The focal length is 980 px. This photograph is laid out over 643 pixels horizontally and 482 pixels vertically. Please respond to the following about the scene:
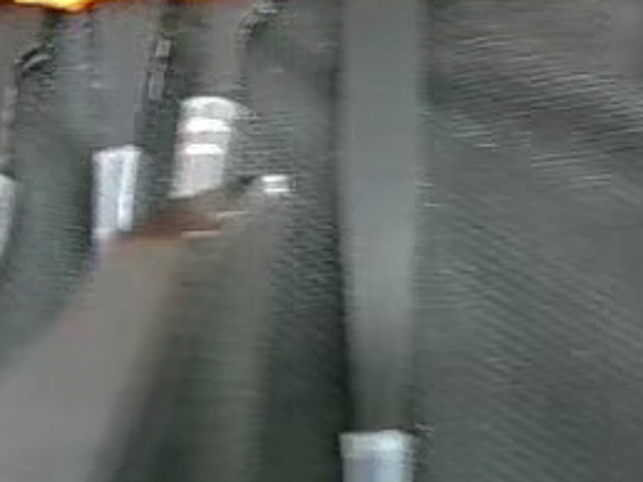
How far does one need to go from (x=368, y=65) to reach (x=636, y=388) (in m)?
0.046

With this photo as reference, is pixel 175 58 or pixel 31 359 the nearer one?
pixel 31 359

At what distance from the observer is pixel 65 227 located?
0.111 metres

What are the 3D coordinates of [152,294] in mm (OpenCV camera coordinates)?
(-12, 4, 76)

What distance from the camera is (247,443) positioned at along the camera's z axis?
0.094 meters

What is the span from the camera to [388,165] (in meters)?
0.108

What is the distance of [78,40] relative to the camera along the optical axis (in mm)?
119

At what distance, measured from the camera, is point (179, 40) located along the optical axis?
0.387 ft

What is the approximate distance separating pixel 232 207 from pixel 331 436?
0.081 ft

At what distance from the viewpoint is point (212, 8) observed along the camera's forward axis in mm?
118

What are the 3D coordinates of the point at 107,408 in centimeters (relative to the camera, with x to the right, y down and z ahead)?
(-1.3, 1.1, 6.7)

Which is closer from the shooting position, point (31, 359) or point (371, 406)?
point (31, 359)

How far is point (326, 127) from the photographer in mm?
113

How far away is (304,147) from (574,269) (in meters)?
0.033

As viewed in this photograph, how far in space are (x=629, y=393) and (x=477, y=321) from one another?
0.017 m

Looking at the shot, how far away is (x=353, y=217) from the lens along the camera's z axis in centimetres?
10.7

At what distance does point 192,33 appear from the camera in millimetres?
118

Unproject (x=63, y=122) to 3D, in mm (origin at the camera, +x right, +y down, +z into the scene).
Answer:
(-29, -14, 115)

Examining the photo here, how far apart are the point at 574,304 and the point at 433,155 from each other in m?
0.023

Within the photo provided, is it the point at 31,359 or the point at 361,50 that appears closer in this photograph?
the point at 31,359
